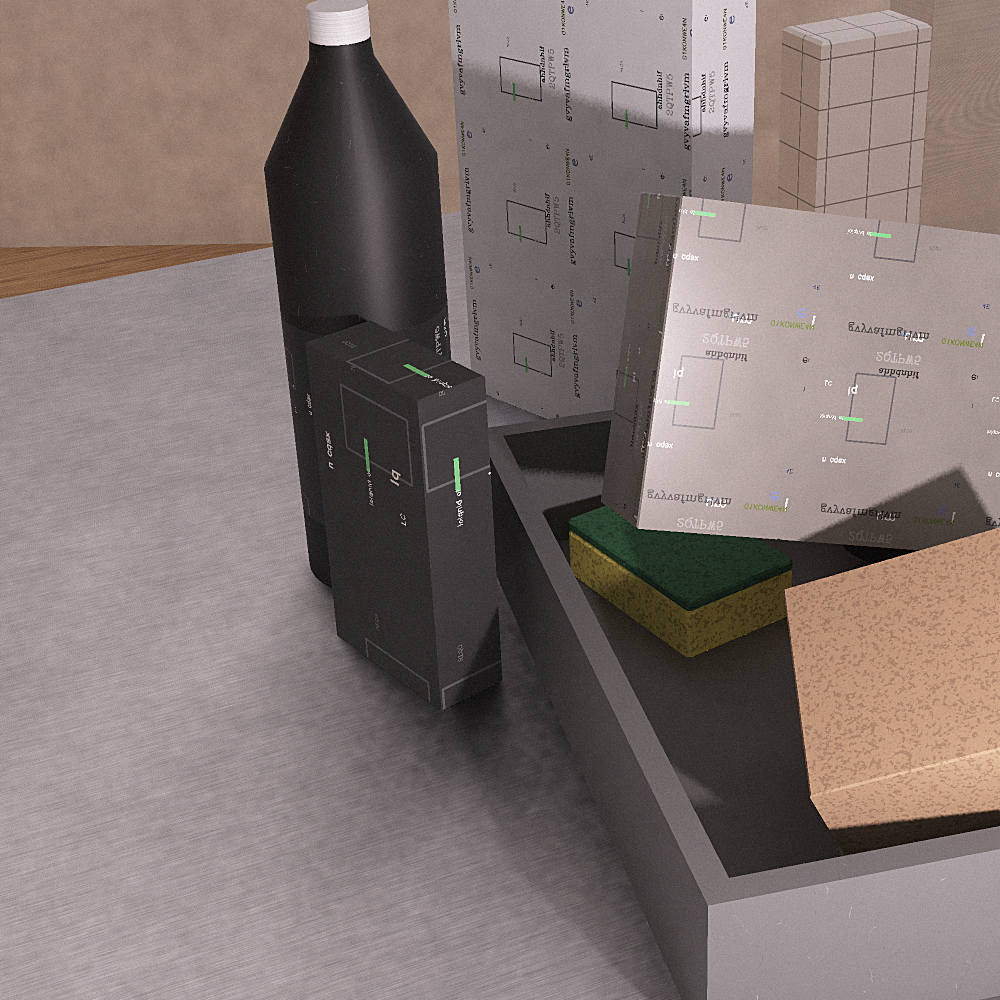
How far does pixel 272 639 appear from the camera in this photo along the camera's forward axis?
0.957 metres

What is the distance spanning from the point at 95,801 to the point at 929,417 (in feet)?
1.399

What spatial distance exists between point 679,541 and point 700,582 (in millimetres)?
42

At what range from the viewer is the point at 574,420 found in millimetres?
999

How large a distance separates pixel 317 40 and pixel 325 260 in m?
0.106

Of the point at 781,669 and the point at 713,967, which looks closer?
the point at 713,967

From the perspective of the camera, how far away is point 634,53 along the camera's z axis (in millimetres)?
998

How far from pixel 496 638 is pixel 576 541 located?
0.099 m

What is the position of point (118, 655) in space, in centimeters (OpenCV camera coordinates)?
(-20.1, 8.2, 95.1)

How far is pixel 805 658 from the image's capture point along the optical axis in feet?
2.465

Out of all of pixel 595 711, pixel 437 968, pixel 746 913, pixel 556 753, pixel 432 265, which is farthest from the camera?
pixel 432 265

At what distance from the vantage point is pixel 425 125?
146.49 inches

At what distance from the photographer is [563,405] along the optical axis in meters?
1.153

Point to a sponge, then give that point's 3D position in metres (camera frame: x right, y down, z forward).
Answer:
[681, 579], at (0.092, 0.040, 0.918)

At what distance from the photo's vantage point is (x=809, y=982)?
68.1 cm

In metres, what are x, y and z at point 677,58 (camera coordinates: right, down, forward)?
(0.096, -0.239, 0.978)

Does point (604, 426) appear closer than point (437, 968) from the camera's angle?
No

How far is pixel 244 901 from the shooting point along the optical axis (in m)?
0.777
